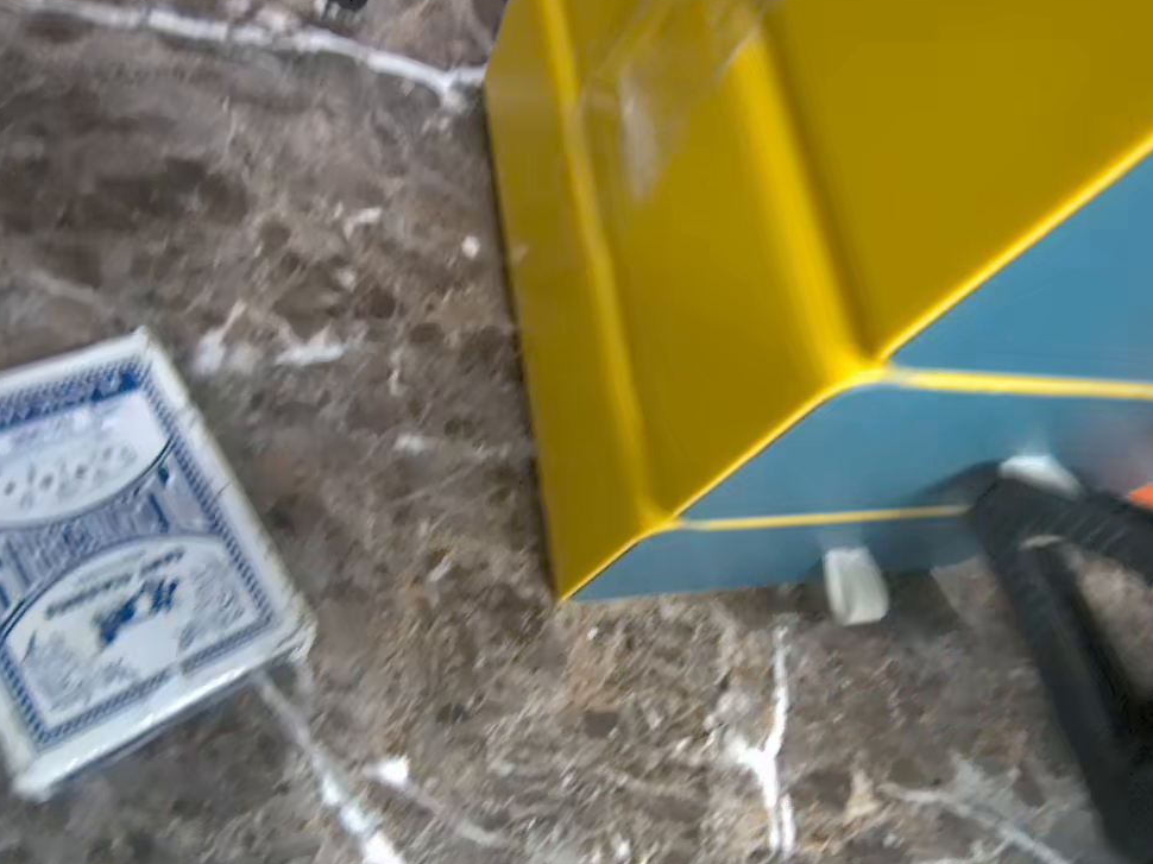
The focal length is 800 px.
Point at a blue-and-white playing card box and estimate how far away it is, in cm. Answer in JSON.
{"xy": [105, 582], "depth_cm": 19.1}
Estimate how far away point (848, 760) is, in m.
0.286
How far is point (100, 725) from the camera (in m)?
0.181
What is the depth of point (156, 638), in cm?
19.2
